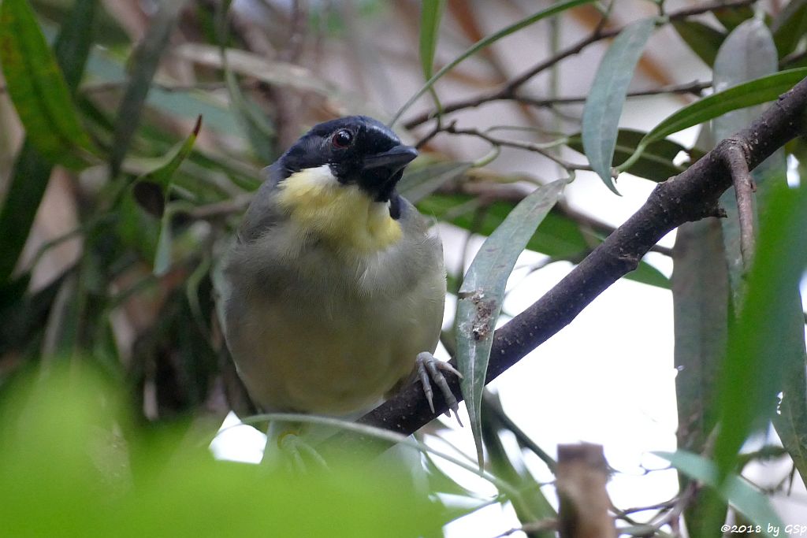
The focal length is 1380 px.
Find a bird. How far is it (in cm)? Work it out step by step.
Location: (336, 277)
Endpoints: (329, 415), (343, 118)
Apparent size = √((343 − 329)² + (415 − 118)²) = 297 px
Real size ≈ 9.6 cm
Depth = focal length × real size / apparent size = 1380 × 9.6 / 297 = 44.6 cm
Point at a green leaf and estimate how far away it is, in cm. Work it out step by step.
Location: (491, 296)
Endpoints: (481, 465), (539, 187)
Apparent size = √((539 − 481)² + (465 − 187)²) = 284 px
Real size ≈ 7.0 cm
Depth = focal length × real size / apparent size = 1380 × 7.0 / 284 = 34.0 cm
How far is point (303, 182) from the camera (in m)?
0.458
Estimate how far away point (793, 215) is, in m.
0.220
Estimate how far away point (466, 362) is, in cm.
32.6
